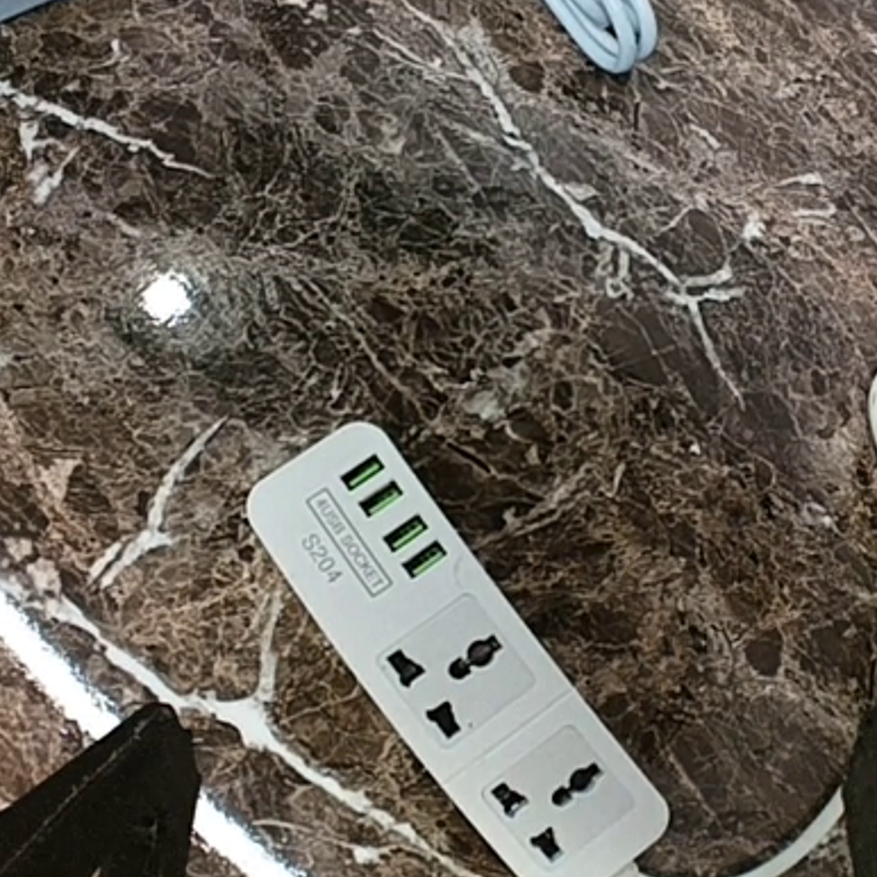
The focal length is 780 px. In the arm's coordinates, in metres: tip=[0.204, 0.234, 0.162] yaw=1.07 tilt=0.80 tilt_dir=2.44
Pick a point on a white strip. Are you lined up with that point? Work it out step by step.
White strip: pixel (453, 664)
Where the gripper would land if it went straight down: (441, 692)
Error right in the image ≈ 0.004 m
Error up in the image ≈ 0.008 m
Image right, in the arm's axes = (cos(yaw), sin(yaw)) = (cos(1.07), sin(1.07)) = (0.480, 0.877)
Image up, in the arm's axes = (-sin(yaw), cos(yaw)) = (-0.877, 0.480)
Move = error right × image right + error up × image up = 0.004 × (0.480, 0.877) + 0.008 × (-0.877, 0.480) = (-0.005, 0.007) m
Goal = tip + move = (0.204, 0.234) + (-0.005, 0.007) = (0.199, 0.241) m
Distance to move = √((-0.005)² + 0.007²) = 0.009 m
Lined up (within 0.02 m)? 0.009 < 0.02, so yes
